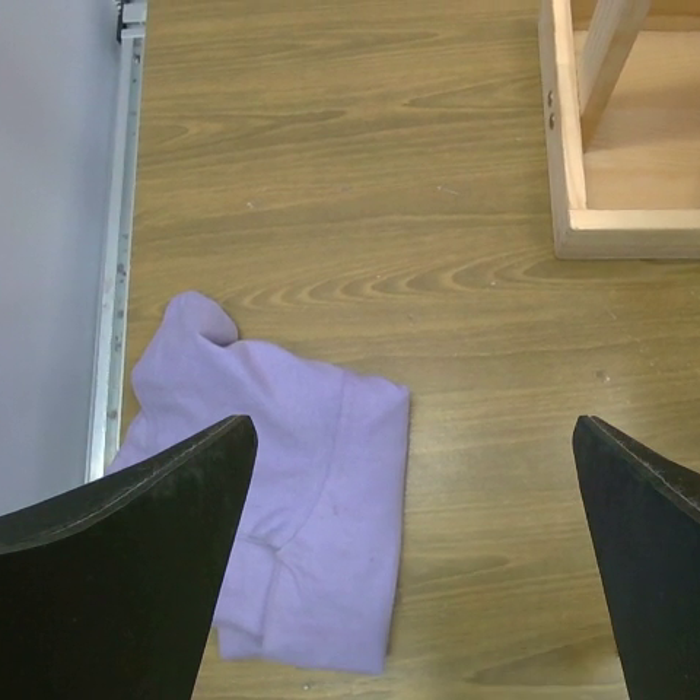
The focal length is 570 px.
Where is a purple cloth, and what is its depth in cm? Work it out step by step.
Pixel: (311, 575)
Opposite edges: (234, 659), (276, 346)
Apparent size = sqrt((276 - 234)^2 + (659 - 346)^2) = 316 px
Actual size ≈ 20.7 cm
Depth = focal length * actual size / apparent size = 570 * 20.7 / 316 = 37.3 cm
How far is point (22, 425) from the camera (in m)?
0.397
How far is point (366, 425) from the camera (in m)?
0.383
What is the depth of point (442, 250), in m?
0.458
